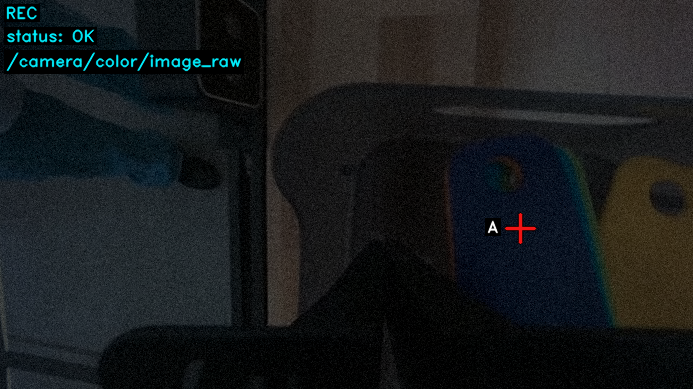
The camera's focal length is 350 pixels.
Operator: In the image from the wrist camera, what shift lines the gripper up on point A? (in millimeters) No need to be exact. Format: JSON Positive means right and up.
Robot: {"right_mm": 34, "up_mm": 16}
